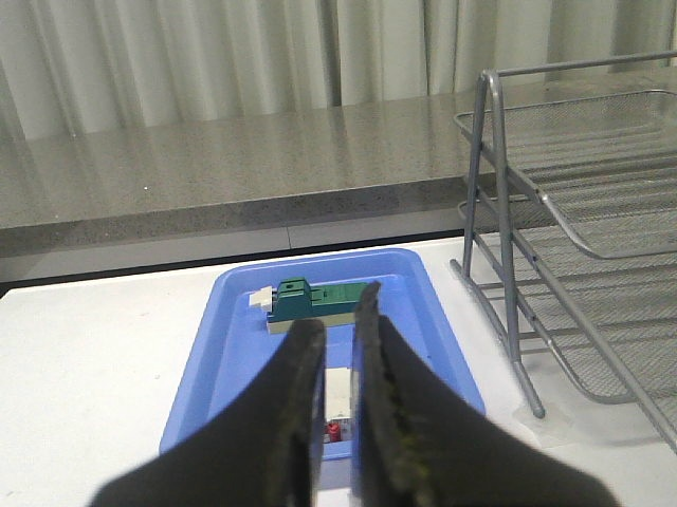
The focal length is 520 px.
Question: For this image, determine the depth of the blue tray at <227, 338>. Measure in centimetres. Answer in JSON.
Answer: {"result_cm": 57.8}

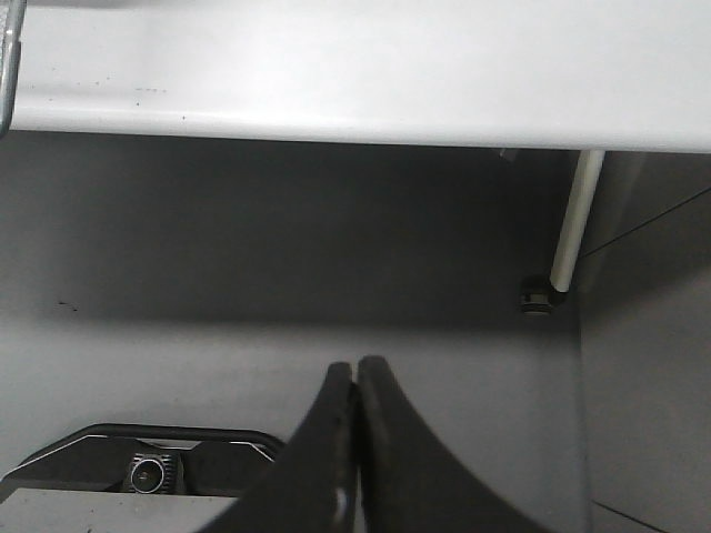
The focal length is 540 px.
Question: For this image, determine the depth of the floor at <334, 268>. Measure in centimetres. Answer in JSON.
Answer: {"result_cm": 108.5}

